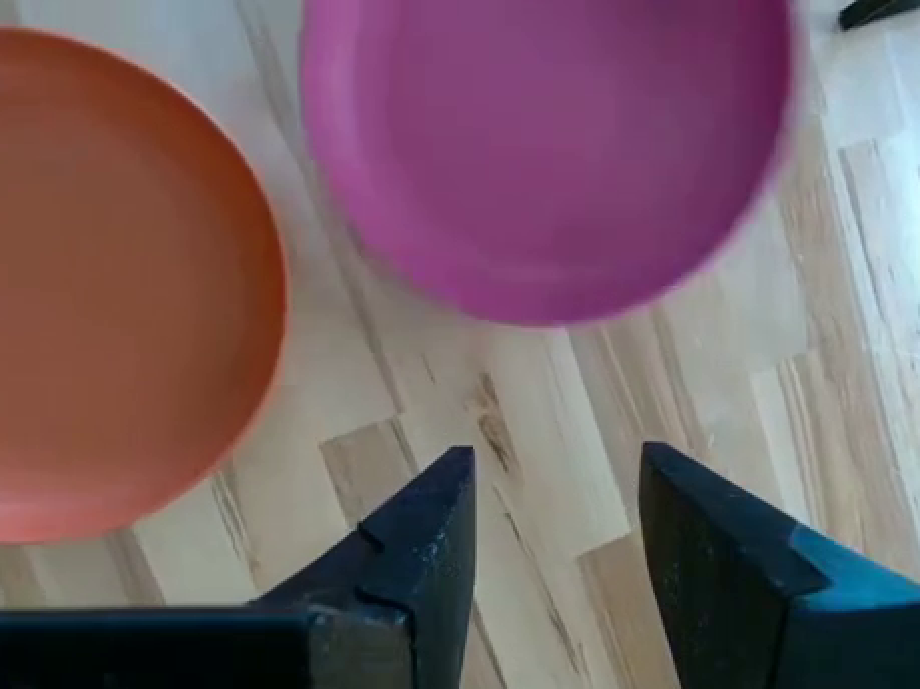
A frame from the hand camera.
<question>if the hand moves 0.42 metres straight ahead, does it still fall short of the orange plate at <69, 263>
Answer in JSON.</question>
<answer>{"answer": false}</answer>
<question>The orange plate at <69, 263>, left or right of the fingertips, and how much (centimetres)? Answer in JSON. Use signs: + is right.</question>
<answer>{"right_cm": -19.6}</answer>
